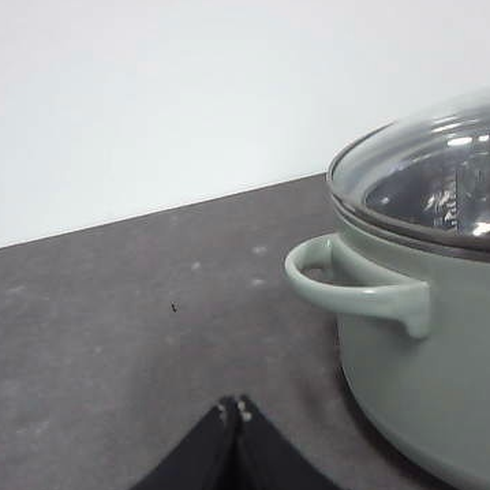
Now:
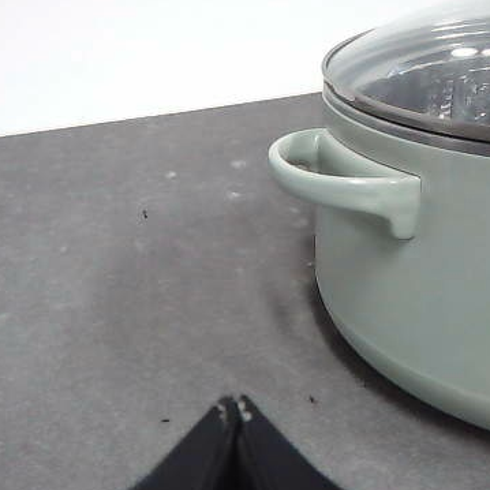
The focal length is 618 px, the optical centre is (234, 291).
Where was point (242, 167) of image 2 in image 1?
[263, 253]
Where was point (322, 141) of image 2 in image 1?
[334, 246]
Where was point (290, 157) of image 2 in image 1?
[304, 265]
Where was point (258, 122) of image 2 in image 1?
[275, 206]
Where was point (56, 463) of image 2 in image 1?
out of view
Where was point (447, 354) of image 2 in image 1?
[476, 445]
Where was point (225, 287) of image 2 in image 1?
[256, 378]
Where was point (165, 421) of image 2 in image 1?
out of view
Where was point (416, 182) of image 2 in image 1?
[426, 287]
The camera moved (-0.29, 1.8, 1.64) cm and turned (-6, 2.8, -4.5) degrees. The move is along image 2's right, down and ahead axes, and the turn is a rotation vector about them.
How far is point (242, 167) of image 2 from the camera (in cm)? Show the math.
In image 1: (263, 253)
Lens distortion: small
Without the rotation = (263, 253) rotated by (6, -2.8, 4.5) degrees = (238, 189)
Shift in y = 189 - 167 = 22 px
Pixels from centre = 189 - 291 = -102 px
Depth = (focal length * move down - pixels from centre * move ahead) / shift = (618 * 1.8 - (-102) * 1.64) / 22 = (1112.4 - (-167.28)) / 22 = 1279.68 / 22 = 58.2 cm
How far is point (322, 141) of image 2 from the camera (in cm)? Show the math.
In image 1: (334, 246)
Lens distortion: small
Without the rotation = (334, 246) rotated by (6, -2.8, 4.5) degrees = (310, 188)
Shift in y = 188 - 141 = 47 px
Pixels from centre = 188 - 291 = -103 px
Depth = (focal length * move down - pixels from centre * move ahead) / shift = (618 * 1.8 - (-103) * 1.64) / 47 = (1112.4 - (-168.92)) / 47 = 1281.32 / 47 = 27.3 cm
